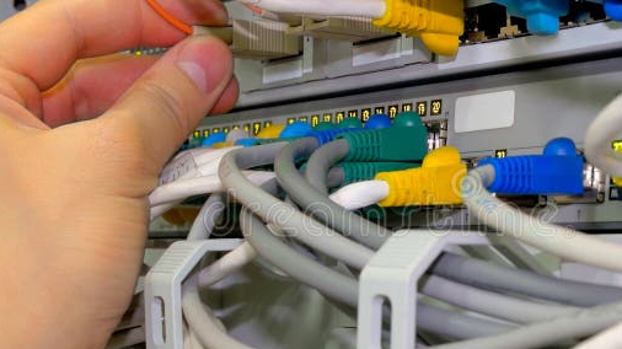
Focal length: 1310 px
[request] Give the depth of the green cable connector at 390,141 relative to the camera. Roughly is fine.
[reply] approximately 41 centimeters
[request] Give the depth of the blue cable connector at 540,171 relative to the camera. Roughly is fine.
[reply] approximately 38 centimeters
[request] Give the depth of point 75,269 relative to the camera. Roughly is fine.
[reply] approximately 38 centimeters
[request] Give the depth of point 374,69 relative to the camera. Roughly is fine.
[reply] approximately 45 centimeters
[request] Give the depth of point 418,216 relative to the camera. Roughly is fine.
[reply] approximately 43 centimeters
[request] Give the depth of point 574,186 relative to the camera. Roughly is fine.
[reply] approximately 38 centimeters
